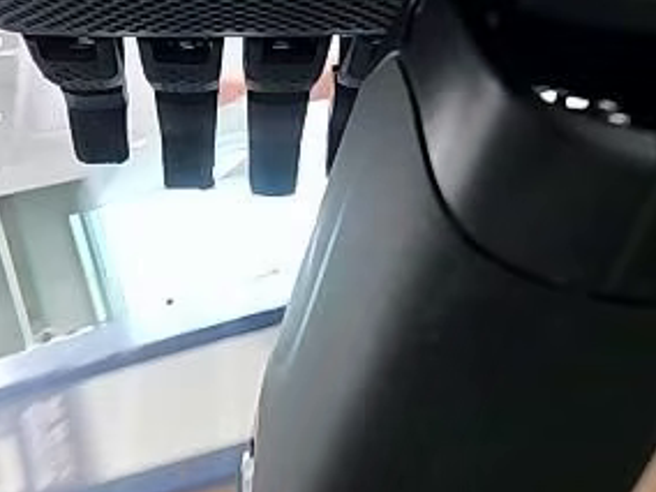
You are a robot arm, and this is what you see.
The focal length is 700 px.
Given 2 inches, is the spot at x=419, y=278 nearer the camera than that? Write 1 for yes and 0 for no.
0
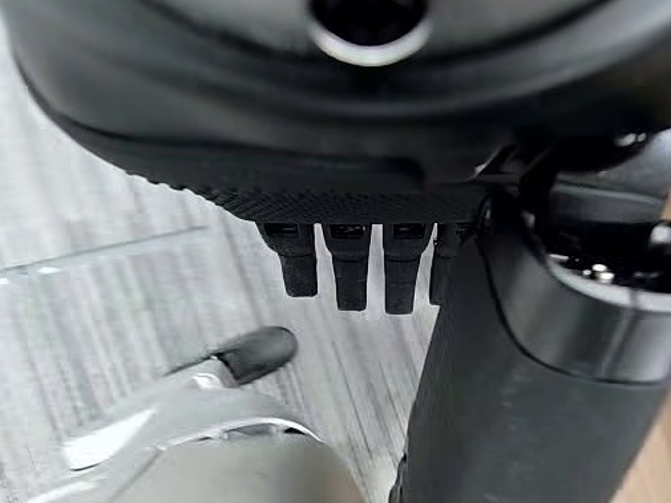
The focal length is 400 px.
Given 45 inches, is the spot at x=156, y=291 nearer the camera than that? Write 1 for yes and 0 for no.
1
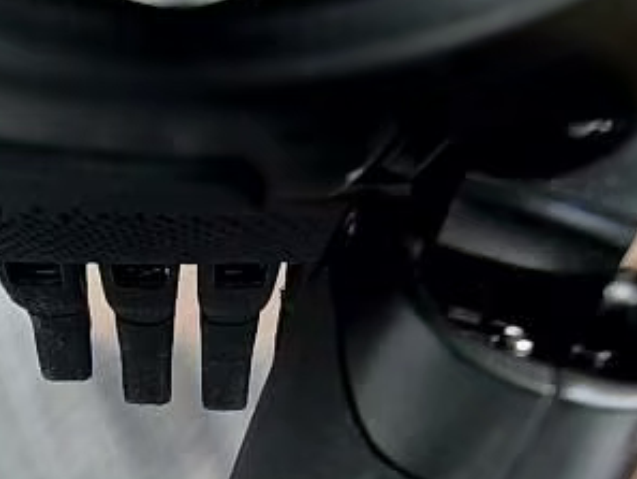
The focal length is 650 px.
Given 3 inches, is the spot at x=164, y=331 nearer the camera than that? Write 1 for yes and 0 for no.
0
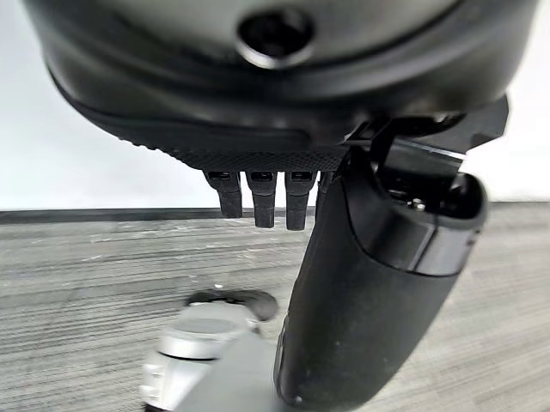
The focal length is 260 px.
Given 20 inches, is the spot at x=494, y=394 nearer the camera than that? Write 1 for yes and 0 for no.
0
